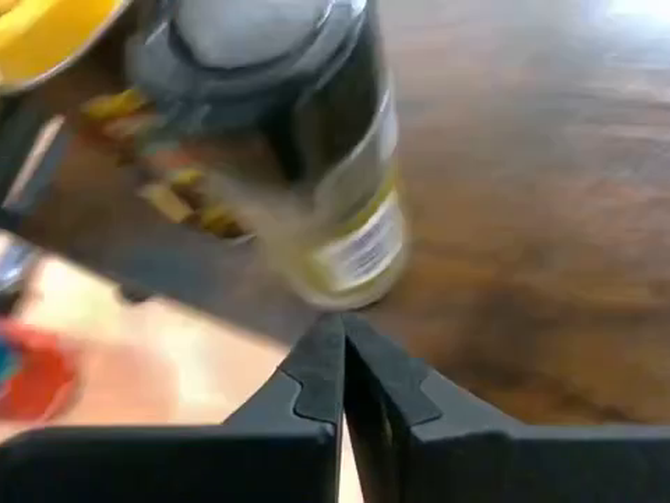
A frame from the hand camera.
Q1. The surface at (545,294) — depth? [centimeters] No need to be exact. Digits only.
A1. 15

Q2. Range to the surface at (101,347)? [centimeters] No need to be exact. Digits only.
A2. 32

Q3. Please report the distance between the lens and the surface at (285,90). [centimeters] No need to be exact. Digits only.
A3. 9

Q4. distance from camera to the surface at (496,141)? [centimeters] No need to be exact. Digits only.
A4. 17

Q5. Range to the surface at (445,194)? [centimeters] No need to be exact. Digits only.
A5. 17

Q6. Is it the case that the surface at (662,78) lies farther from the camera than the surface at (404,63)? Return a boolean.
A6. False

